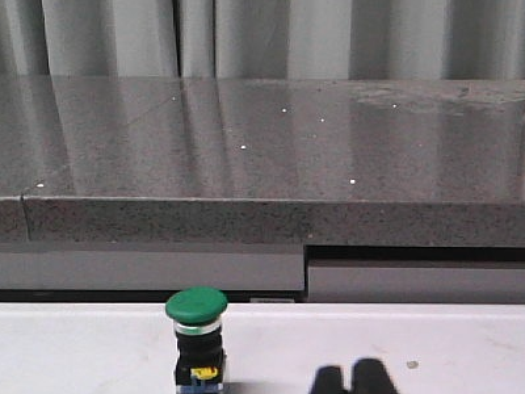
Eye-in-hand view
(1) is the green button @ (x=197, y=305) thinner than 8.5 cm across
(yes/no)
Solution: Yes.
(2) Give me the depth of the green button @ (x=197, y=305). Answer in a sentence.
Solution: Looking through the camera, the green button @ (x=197, y=305) is about 40.3 cm away.
